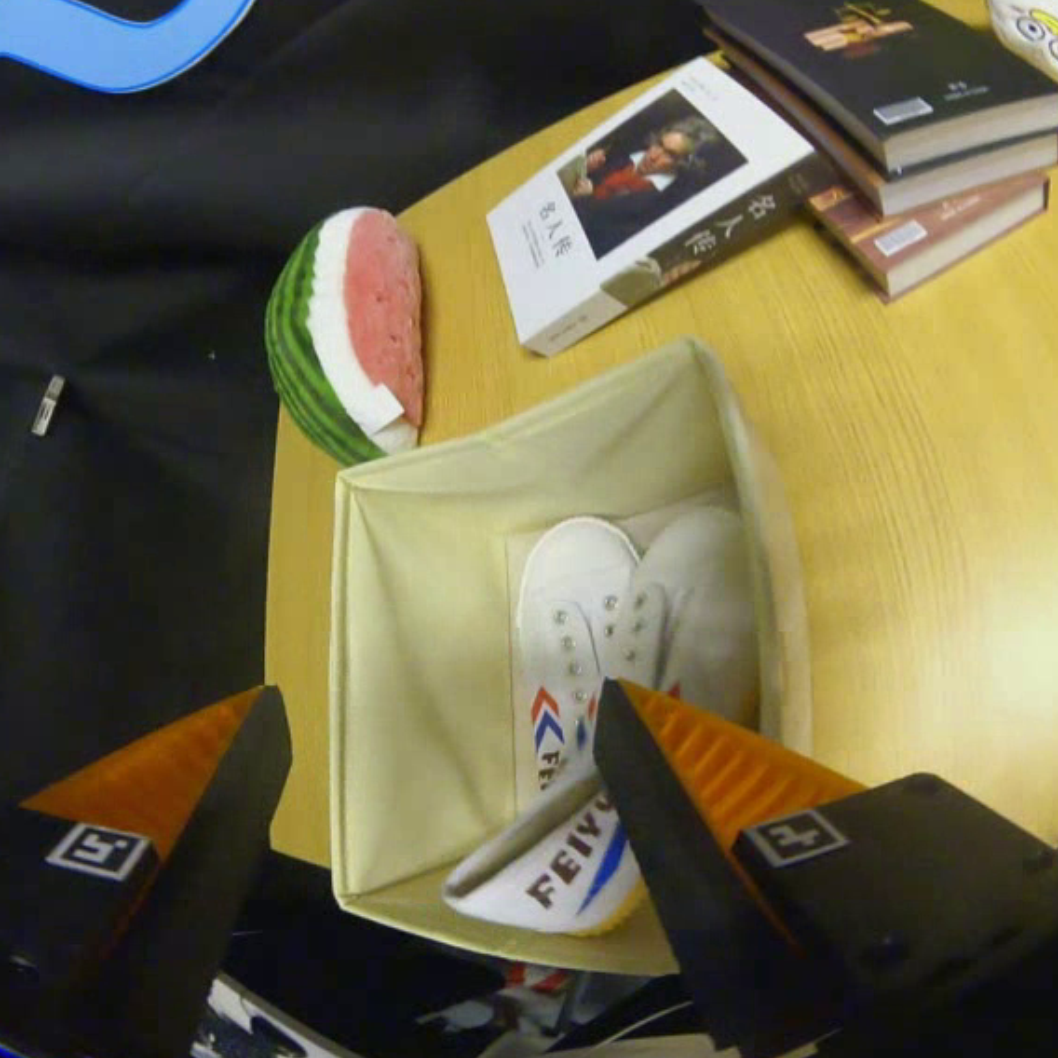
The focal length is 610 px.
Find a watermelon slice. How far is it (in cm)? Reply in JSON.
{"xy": [339, 323], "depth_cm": 49.9}
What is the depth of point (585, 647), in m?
0.362
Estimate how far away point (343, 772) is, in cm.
26.1
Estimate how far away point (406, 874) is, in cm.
26.0
